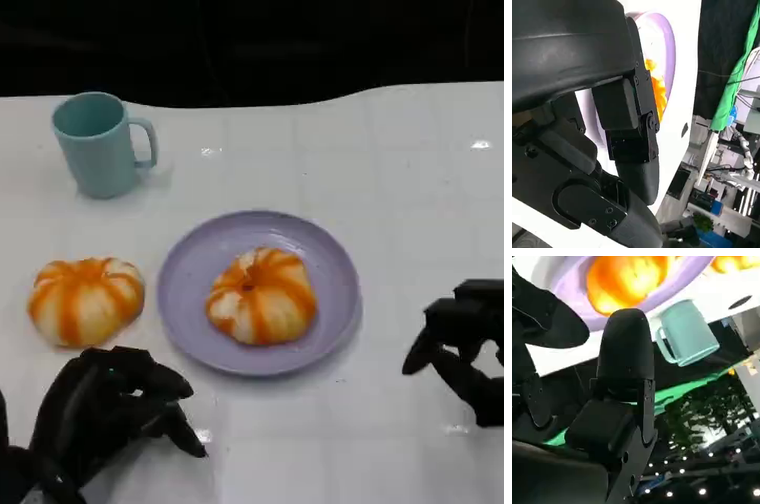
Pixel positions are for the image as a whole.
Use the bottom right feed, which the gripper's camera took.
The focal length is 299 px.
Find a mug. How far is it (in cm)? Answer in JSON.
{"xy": [689, 333], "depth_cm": 49.5}
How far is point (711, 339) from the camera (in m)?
0.50
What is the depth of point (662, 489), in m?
4.64
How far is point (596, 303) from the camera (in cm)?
28.7
